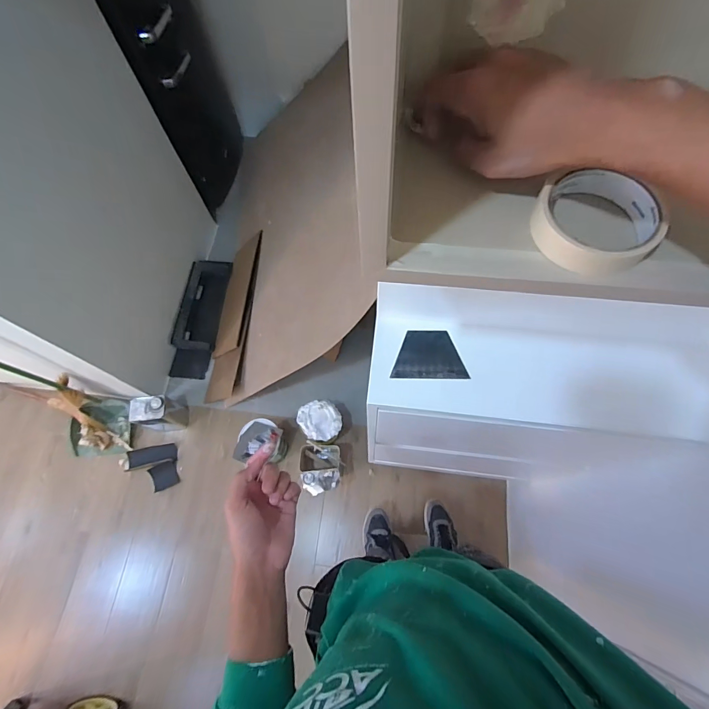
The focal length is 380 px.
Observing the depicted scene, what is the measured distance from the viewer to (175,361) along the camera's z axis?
6.450 ft

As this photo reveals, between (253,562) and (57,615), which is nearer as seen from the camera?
(253,562)

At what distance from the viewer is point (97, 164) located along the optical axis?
158.5cm

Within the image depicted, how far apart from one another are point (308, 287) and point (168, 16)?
1364 millimetres

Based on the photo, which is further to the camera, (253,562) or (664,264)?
(253,562)

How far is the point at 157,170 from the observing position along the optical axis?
1.88 meters

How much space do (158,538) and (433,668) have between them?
1749mm

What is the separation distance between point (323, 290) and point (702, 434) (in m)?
1.22

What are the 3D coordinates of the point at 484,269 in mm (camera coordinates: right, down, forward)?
(112, -73, 329)

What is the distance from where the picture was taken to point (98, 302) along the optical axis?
1.64m

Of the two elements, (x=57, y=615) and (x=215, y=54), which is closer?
(x=57, y=615)

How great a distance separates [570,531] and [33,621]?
6.828ft

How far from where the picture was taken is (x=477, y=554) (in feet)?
2.90

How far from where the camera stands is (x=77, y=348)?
158.1cm

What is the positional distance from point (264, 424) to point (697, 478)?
134.0 cm

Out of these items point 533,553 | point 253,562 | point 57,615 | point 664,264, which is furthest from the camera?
point 57,615

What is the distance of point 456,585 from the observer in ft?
1.39

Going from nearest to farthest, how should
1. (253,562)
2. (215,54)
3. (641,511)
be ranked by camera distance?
(253,562) < (641,511) < (215,54)

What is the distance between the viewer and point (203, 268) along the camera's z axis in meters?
2.08

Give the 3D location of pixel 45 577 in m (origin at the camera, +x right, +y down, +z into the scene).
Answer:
(-1.297, 0.934, 1.596)

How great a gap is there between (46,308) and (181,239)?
2.552 feet

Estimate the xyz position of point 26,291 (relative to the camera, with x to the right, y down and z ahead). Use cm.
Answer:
(-117.2, -22.6, 135.7)

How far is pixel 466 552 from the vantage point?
914 millimetres
